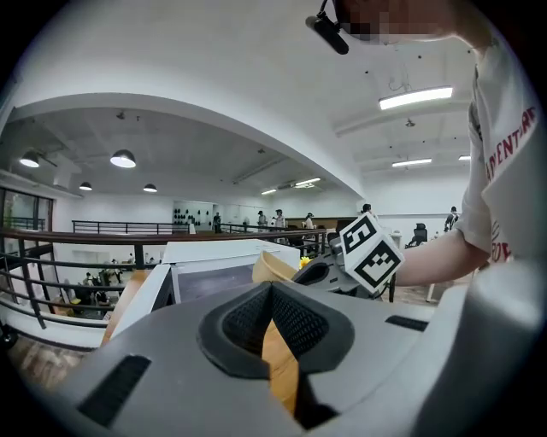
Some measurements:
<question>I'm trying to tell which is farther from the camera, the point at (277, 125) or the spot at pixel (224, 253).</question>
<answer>the point at (277, 125)</answer>
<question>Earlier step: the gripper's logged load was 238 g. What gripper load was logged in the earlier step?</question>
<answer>238 g</answer>
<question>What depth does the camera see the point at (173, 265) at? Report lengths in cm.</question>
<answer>about 24.3 cm</answer>
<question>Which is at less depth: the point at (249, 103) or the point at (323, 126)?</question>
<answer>the point at (249, 103)</answer>
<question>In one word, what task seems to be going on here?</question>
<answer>Unclear</answer>
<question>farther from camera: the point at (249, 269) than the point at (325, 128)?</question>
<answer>no</answer>
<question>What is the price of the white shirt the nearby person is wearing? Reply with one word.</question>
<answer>Unknown</answer>
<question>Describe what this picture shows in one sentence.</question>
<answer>A fisheye view over a grey gripper shows a person in a white shirt beside a device with black-and-white square markers, in a large white room with dark railings and ceiling lights.</answer>
